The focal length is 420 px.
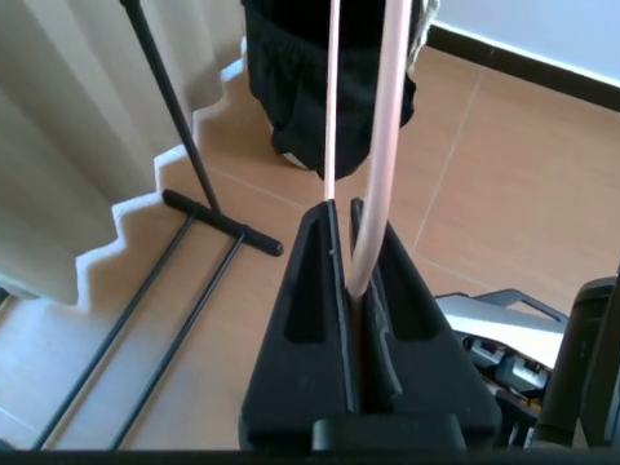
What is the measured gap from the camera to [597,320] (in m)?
0.39

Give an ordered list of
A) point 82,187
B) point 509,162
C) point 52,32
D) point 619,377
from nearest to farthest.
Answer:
point 619,377 → point 52,32 → point 82,187 → point 509,162

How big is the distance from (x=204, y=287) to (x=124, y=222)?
1.087 feet

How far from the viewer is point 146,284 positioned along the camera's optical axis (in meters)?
1.18

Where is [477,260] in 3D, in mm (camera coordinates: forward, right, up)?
(1233, 492, -82)

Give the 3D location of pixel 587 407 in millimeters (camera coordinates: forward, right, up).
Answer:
(304, 203, -128)

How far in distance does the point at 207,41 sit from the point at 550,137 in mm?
1152

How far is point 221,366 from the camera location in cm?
109.7

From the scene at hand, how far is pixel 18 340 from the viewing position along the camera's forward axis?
44.76 inches

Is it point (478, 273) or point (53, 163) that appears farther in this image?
point (478, 273)

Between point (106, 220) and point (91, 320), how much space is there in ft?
0.93

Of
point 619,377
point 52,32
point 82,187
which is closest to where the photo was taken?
point 619,377

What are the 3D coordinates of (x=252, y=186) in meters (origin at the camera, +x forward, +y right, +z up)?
(1.308, -0.178, 0.142)

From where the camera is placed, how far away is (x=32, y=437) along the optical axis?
1039 mm

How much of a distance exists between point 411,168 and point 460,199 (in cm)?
18.3

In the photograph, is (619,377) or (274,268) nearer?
(619,377)

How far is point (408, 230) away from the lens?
49.93 inches

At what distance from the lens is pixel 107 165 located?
40.43 inches

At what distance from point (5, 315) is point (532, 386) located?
1.35m

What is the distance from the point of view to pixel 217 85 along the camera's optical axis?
1326 mm

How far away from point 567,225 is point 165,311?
122.0 cm

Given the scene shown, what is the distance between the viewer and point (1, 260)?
861 mm
